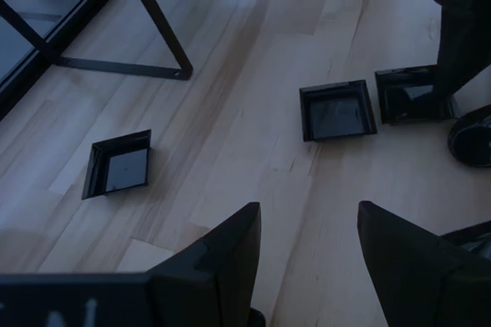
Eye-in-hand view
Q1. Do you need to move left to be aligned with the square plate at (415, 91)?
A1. No.

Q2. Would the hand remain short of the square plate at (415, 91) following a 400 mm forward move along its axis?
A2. No.

